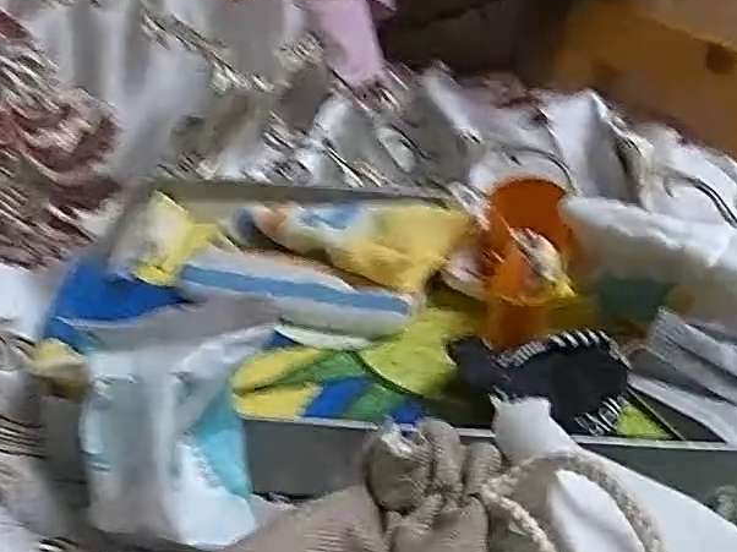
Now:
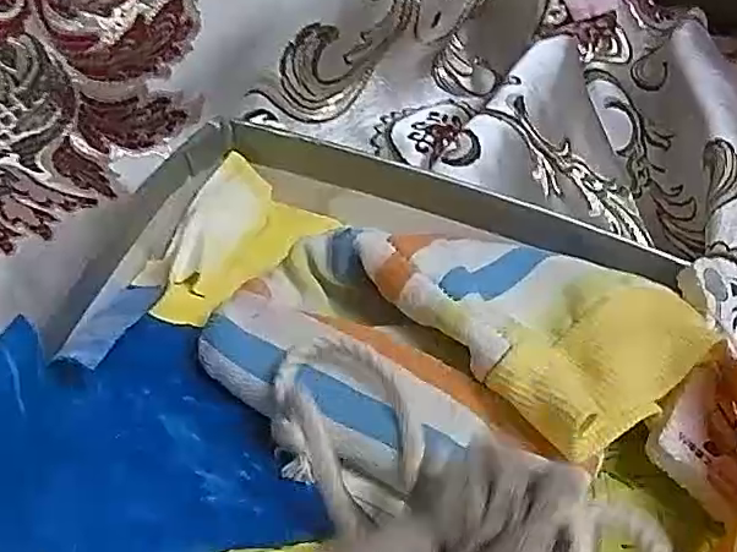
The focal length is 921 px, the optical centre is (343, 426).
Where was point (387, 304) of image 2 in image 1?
[273, 242]
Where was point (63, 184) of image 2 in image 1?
[57, 234]
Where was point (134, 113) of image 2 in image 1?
[89, 190]
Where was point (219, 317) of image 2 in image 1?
[181, 266]
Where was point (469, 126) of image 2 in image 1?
[297, 159]
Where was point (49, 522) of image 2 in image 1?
hidden
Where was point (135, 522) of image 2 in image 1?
hidden
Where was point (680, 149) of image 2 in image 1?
[442, 151]
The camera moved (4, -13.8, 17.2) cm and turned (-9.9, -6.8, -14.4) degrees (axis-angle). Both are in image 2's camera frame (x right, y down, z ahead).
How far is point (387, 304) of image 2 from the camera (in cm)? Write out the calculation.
Same point in image 1: (273, 242)
Lens distortion: small
Without the rotation = (273, 242) rotated by (9.9, 6.8, 14.4) degrees = (452, 72)
Parallax in y = 72 - 304 = -232 px
Pixels from centre = 72 - 426 = -354 px
Depth = (focal length * move down - pixels from centre * move ahead) / parallax = (921 * (-13.8) - (-354) * 17.2) / (-232) = (-12709.8 - (-6088.8)) / (-232) = -6621 / (-232) = 28.5 cm
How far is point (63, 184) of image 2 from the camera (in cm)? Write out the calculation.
Same point in image 1: (57, 234)
Lens distortion: too large to triangulate
Depth: about 31.4 cm
